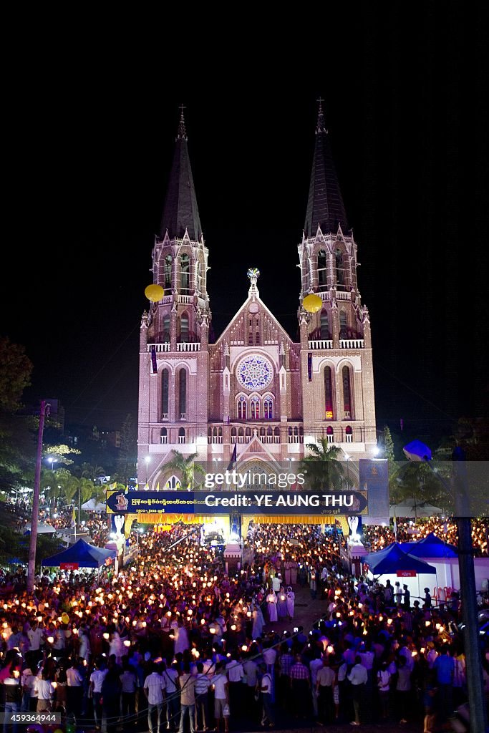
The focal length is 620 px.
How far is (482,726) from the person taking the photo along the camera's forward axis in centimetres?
697

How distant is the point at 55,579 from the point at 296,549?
13460 millimetres

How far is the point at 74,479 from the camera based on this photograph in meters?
55.3

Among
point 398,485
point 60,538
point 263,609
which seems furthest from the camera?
point 398,485

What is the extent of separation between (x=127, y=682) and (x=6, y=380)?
667 inches

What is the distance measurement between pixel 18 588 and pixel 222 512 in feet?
37.1

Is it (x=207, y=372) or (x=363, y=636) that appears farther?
(x=207, y=372)

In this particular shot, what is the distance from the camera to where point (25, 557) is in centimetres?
2477

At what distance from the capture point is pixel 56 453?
4156 centimetres

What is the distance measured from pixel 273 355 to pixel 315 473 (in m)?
18.0

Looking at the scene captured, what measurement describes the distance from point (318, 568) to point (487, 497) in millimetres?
13881

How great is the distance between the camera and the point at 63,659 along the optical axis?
1232 centimetres

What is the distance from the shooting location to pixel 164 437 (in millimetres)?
60406

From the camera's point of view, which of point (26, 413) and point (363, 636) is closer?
point (363, 636)

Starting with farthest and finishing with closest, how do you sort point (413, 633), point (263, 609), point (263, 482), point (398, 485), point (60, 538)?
point (398, 485) > point (263, 482) > point (60, 538) > point (263, 609) > point (413, 633)

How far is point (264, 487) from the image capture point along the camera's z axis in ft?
132

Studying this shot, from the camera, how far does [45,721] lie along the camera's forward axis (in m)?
10.7

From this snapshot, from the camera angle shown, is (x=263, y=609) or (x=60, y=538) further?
(x=60, y=538)

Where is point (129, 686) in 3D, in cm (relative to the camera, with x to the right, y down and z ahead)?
(-222, 618, 1201)

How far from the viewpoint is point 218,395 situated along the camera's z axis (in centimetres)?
6278

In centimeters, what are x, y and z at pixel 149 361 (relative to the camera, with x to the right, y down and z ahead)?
(-955, -47, 6244)

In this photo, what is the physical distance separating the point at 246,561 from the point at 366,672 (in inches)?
703

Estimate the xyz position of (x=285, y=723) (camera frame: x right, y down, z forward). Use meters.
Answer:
(0.79, 6.88, 12.00)
